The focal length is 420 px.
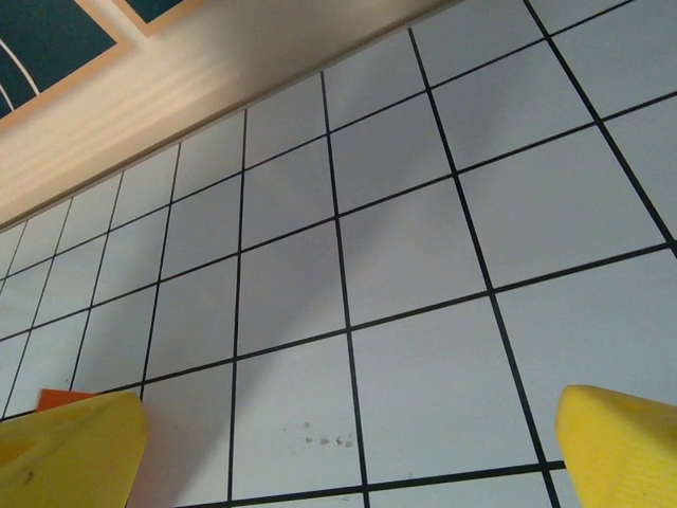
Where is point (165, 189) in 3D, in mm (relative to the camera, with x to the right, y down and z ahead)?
(-201, -80, 484)

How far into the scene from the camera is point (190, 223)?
17.05 inches

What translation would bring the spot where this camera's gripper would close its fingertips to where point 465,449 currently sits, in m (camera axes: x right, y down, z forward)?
(0.069, 0.071, 0.137)

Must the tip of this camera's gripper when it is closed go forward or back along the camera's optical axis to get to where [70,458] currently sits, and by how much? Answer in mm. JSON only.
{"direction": "back", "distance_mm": 22}

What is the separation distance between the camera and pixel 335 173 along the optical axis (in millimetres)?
371

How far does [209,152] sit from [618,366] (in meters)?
0.430

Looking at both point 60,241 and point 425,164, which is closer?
point 425,164

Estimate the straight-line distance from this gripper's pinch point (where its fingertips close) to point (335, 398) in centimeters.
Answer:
19.4

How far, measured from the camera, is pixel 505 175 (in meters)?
0.296

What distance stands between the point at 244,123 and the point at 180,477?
1.165ft

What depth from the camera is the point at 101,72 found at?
1.552 feet

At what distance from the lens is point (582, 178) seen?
27.0 cm

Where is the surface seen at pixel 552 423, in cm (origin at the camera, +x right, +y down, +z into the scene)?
(11.3, 8.7, 21.8)

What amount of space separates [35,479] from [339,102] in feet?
1.317

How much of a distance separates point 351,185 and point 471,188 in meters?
0.101

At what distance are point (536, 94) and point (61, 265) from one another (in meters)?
0.550

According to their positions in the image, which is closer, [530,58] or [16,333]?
[530,58]

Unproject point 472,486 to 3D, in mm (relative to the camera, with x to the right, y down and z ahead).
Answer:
(72, 122, 221)

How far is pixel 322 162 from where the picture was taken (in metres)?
0.386

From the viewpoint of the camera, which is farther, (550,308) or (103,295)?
(103,295)

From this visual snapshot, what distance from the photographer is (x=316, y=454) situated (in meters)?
0.267

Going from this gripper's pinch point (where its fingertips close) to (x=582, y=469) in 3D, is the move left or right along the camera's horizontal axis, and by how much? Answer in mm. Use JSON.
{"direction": "right", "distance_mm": 47}

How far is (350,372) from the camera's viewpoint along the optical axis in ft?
0.924

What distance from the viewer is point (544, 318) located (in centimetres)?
24.3

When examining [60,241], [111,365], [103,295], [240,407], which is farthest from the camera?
[60,241]

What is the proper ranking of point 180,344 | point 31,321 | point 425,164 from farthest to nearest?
1. point 31,321
2. point 180,344
3. point 425,164

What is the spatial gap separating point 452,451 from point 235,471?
0.150 meters
